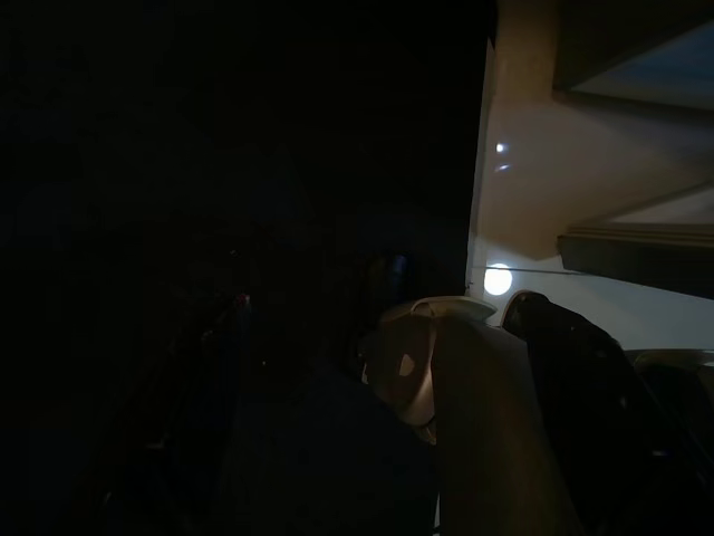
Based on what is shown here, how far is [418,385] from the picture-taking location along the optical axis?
10.62 inches

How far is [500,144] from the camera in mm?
627

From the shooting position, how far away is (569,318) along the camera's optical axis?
0.09 m

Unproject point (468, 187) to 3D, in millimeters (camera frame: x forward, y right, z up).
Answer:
(653, 148, 115)

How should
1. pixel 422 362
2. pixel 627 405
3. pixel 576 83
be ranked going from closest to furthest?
pixel 627 405, pixel 422 362, pixel 576 83

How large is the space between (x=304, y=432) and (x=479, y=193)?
1.352 feet

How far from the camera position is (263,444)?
62.6 centimetres

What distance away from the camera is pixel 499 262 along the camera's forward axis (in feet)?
2.10

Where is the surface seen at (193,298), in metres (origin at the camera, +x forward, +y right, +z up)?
(0.606, -0.229, -0.042)

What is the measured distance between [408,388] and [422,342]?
0.098 ft

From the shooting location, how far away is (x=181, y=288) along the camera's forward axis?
60.2 cm

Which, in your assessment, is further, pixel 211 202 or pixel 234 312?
pixel 211 202

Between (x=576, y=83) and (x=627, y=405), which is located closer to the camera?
(x=627, y=405)

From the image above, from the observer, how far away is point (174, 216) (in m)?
0.59

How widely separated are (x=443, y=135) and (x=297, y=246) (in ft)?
0.85

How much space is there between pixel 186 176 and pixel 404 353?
1.405 feet

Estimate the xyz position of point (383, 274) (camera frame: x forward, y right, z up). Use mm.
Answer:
(635, 26, -10)

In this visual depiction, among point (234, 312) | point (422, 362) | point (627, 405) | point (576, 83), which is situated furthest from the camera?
point (576, 83)

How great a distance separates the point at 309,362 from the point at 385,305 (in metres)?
0.13

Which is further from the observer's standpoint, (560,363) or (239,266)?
(239,266)

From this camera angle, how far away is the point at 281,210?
1.994ft

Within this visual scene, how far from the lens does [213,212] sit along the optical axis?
59.8 centimetres

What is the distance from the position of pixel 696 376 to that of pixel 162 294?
22.74 inches
